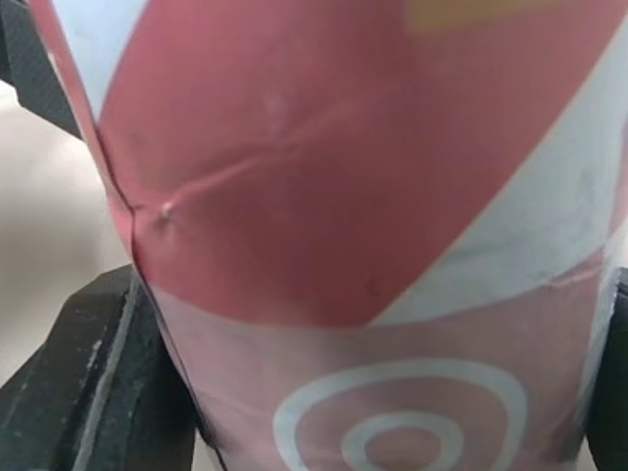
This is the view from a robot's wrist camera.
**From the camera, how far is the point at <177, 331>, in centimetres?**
6.4 cm

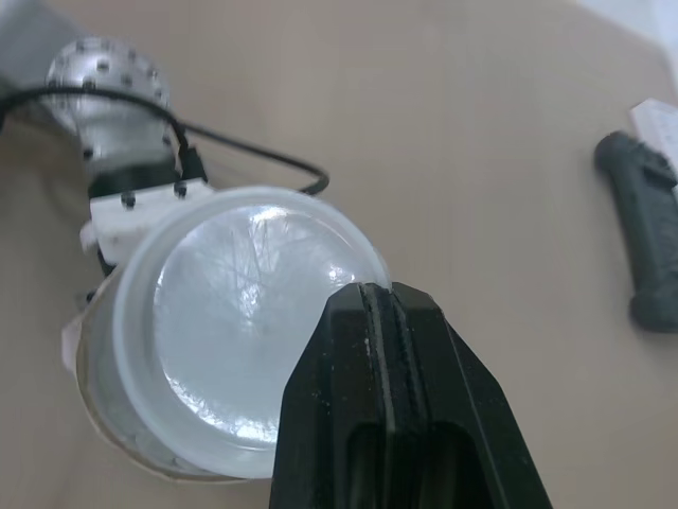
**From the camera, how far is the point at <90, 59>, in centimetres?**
21.3 cm

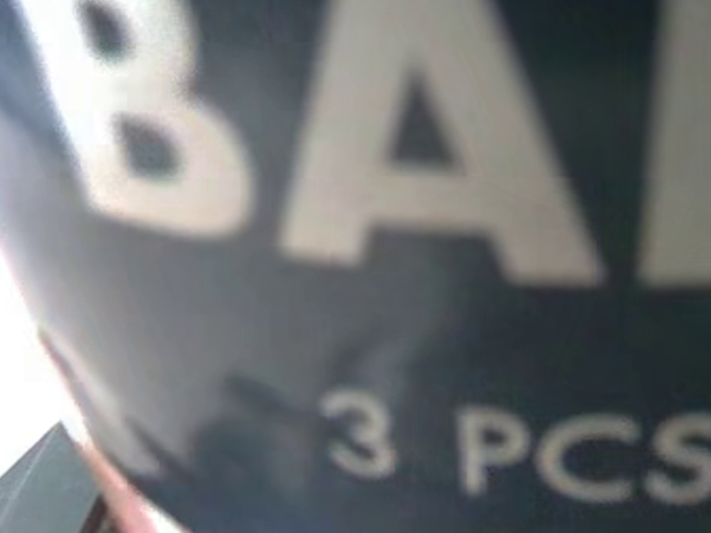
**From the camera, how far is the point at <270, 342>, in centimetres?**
5.7 cm

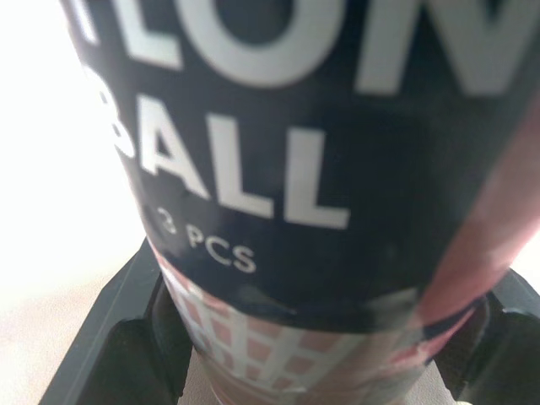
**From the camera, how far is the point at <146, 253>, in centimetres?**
6.6 cm

